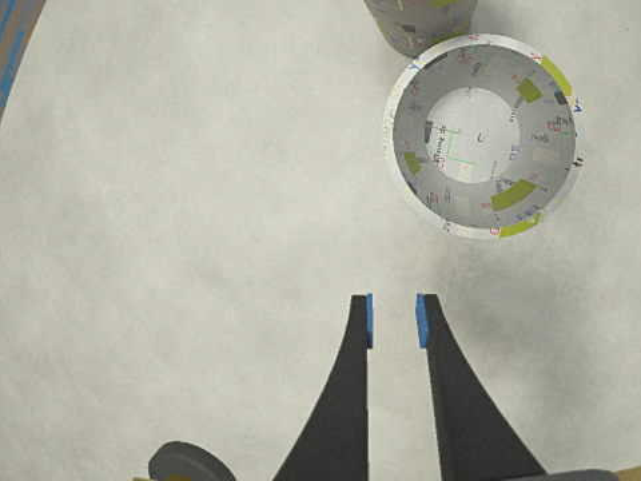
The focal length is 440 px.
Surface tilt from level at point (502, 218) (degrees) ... 87
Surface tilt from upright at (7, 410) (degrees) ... 90
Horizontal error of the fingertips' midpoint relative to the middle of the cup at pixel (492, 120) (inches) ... 2.3
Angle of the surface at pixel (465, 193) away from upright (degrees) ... 18
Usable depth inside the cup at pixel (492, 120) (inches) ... 2.7
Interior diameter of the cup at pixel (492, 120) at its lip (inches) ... 3.1
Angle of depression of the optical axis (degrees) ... 70
